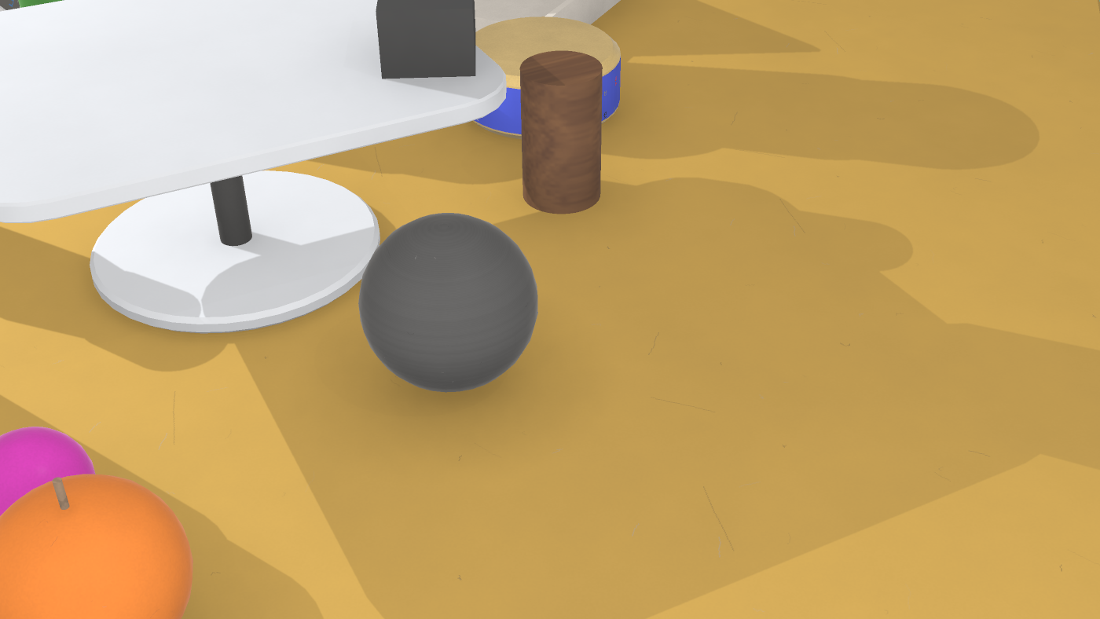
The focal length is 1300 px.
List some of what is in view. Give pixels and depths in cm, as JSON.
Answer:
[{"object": "block", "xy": [426, 38], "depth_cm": 49.8}, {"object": "cylinder", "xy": [561, 130], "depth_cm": 58.1}]

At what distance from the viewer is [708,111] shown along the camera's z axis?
0.69m

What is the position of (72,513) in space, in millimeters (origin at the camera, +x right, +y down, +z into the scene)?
(-134, 57, 366)

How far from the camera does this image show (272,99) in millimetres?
493

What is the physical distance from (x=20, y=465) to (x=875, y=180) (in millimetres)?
407

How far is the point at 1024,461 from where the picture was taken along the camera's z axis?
0.46 meters

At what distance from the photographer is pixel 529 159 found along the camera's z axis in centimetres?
59.7

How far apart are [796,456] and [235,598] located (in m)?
0.20

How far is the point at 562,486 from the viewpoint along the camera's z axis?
17.89 inches

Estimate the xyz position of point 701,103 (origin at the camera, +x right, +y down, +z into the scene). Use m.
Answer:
(0.081, -0.111, 0.699)

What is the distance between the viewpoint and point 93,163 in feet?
1.49

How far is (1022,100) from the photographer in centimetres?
69.8

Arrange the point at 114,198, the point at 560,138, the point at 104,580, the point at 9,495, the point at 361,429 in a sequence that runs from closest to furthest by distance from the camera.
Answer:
the point at 104,580 < the point at 9,495 < the point at 114,198 < the point at 361,429 < the point at 560,138

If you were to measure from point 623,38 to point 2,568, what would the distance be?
1.677 ft

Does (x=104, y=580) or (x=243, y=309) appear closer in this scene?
(x=104, y=580)

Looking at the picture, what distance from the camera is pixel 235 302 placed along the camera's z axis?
535 mm

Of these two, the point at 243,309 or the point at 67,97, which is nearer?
the point at 67,97

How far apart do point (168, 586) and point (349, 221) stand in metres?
0.24
